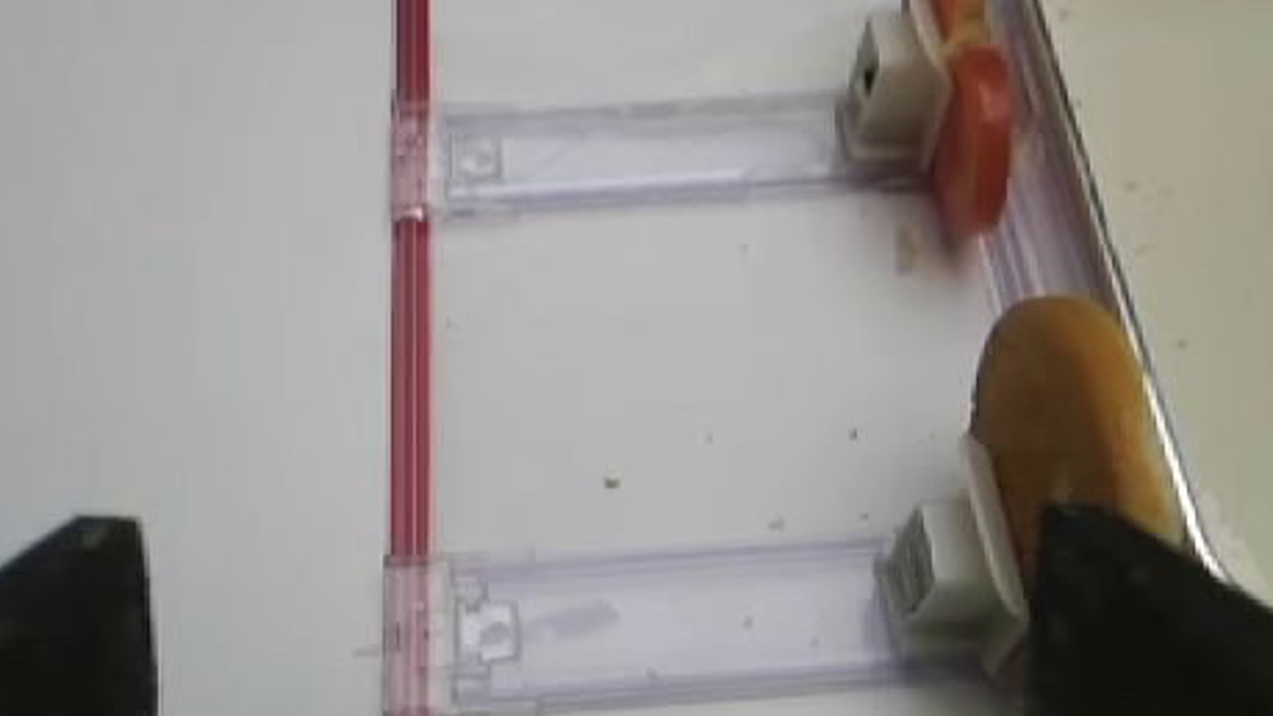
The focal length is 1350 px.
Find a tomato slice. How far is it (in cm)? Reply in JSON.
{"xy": [972, 167], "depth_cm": 33.4}
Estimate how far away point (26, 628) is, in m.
0.096
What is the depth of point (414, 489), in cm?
34.7
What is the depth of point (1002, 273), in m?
0.374
